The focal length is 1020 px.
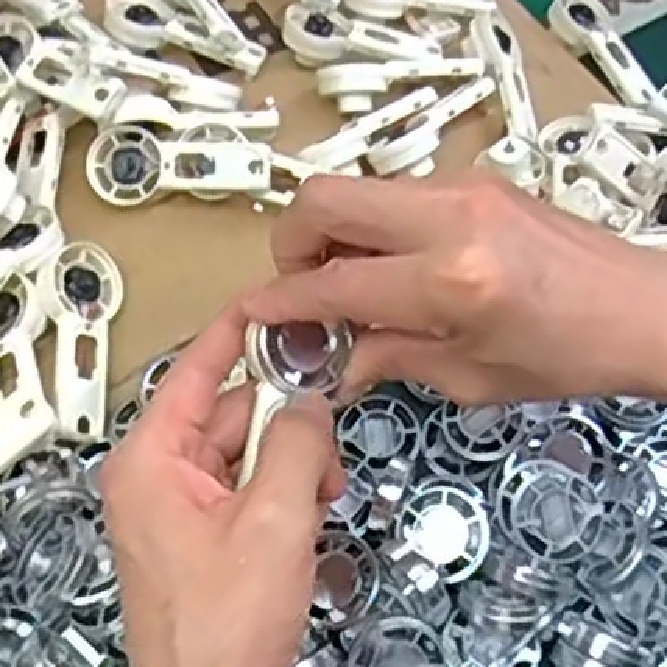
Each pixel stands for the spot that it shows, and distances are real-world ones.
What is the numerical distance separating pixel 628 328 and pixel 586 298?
0.018 meters

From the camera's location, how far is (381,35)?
58.7 centimetres

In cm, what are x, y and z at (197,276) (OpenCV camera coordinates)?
(-6.8, -2.9, 52.0)

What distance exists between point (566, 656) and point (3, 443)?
0.824ft

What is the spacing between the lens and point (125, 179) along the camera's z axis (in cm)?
52.5

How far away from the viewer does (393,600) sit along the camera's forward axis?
0.453m

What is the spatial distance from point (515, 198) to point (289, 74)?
28.0 centimetres

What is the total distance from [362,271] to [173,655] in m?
0.134

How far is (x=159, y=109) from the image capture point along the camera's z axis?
0.534m

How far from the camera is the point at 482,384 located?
1.210 feet

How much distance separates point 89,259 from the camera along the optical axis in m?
0.504

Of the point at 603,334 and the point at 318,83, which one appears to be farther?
the point at 318,83

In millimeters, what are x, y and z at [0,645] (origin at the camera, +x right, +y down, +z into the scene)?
(-134, 124, 436)

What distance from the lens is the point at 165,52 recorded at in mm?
584

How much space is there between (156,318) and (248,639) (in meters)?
0.223

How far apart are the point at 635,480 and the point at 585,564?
0.160 ft

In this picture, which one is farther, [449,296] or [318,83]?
[318,83]

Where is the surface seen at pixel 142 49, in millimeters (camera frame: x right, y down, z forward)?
(-109, -162, 576)

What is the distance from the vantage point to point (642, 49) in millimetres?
655

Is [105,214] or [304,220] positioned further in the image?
[105,214]

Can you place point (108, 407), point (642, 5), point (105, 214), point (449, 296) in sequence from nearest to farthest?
point (449, 296) → point (108, 407) → point (105, 214) → point (642, 5)

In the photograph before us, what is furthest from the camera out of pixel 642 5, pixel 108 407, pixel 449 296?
pixel 642 5

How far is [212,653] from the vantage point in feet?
1.070
